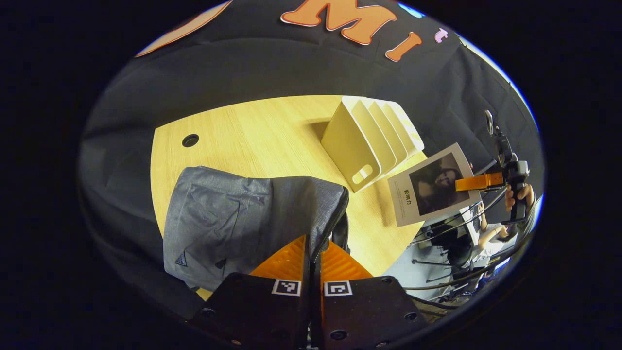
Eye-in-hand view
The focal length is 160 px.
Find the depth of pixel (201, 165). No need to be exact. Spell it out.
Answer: Thirty-six centimetres
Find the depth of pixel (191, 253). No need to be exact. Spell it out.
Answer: Twenty-two centimetres
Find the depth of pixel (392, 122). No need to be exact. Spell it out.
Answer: Fifty-one centimetres
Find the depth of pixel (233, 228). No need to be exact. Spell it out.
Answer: Twenty-nine centimetres
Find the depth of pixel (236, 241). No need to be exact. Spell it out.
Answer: Twenty-eight centimetres
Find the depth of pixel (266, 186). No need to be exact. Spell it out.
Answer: Thirty-five centimetres
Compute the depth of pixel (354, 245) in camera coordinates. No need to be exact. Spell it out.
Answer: Thirty-eight centimetres
